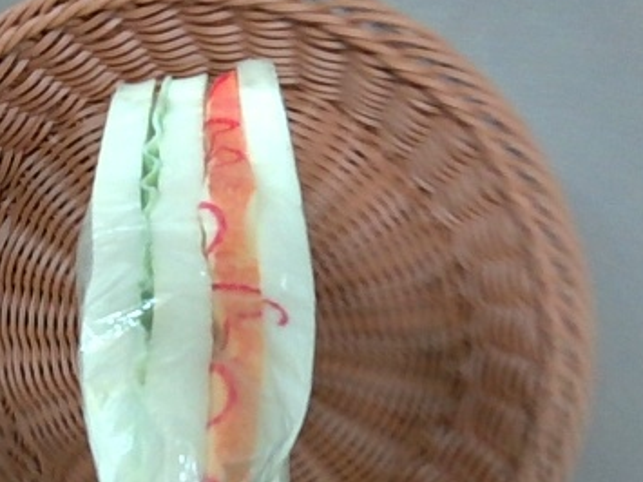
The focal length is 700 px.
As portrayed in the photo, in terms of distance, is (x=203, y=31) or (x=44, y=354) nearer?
(x=203, y=31)

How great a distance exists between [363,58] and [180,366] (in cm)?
15.4

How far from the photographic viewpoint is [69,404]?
30.8cm

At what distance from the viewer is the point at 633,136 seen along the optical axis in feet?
1.007

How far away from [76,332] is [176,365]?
18.8 cm

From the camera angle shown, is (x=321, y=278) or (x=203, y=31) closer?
(x=203, y=31)

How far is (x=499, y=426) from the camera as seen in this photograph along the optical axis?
0.933 feet

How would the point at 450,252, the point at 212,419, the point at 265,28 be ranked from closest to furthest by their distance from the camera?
the point at 212,419 < the point at 265,28 < the point at 450,252

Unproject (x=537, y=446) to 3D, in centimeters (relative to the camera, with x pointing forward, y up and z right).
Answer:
(26.7, -7.6, 7.9)

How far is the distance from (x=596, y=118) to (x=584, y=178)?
0.98 inches

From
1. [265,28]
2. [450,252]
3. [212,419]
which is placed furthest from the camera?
[450,252]

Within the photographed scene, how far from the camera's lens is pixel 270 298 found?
14.8 cm

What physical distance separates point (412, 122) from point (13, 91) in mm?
156

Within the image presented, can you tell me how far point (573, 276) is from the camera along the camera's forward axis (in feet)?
0.831

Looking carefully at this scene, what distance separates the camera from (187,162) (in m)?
0.169

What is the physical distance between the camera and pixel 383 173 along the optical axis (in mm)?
296

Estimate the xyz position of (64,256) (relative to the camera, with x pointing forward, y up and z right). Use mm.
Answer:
(302, -7, -114)

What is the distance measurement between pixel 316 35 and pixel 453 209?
87mm

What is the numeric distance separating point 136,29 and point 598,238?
20.9 cm

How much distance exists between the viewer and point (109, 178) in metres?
0.165

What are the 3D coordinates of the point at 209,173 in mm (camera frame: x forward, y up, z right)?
(166, 16, -27)

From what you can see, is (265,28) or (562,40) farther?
(562,40)

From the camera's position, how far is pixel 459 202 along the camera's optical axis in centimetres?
28.2
